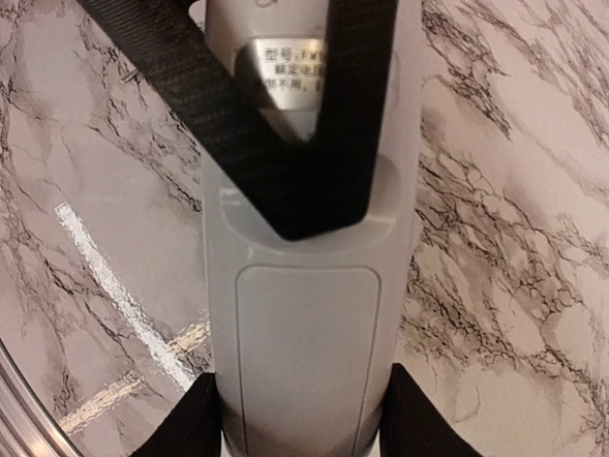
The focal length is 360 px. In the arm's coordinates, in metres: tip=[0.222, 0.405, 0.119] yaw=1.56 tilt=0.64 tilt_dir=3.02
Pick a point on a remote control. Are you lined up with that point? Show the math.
Remote control: pixel (305, 323)
Going straight down, the gripper lands at: (299, 384)
Error right in the image ≈ -0.002 m
Error up in the image ≈ 0.024 m
Image right, in the arm's axes = (cos(yaw), sin(yaw)) = (cos(1.56), sin(1.56)) = (0.011, 1.000)
Image up, in the arm's axes = (-sin(yaw), cos(yaw)) = (-1.000, 0.011)
Move = error right × image right + error up × image up = -0.002 × (0.011, 1.000) + 0.024 × (-1.000, 0.011) = (-0.024, -0.002) m
Goal = tip + move = (0.222, 0.405) + (-0.024, -0.002) = (0.198, 0.403) m
Distance to move = √((-0.024)² + (-0.002)²) = 0.024 m
Lined up (within 0.02 m)? 0.024 ≥ 0.02, so no
